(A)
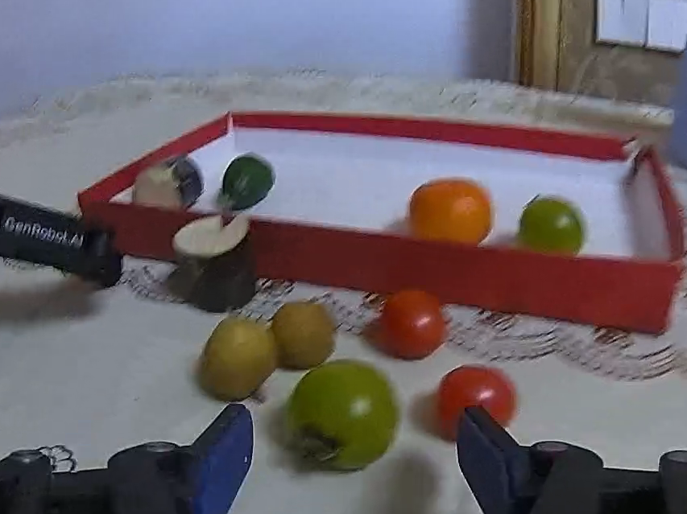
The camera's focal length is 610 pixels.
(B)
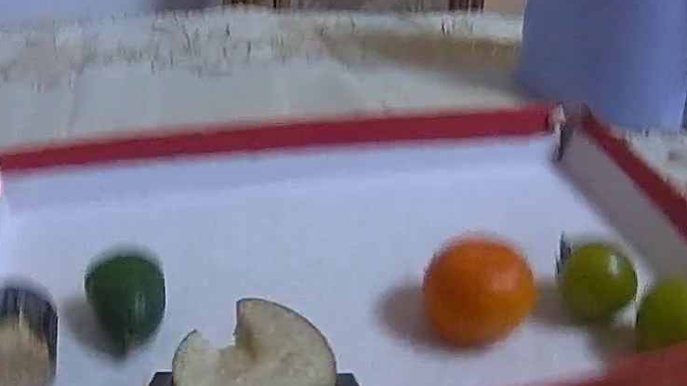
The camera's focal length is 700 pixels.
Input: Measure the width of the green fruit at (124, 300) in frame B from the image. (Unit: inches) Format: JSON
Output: {"value_in": 1.1}
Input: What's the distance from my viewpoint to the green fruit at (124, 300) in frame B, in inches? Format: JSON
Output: {"value_in": 9.5}
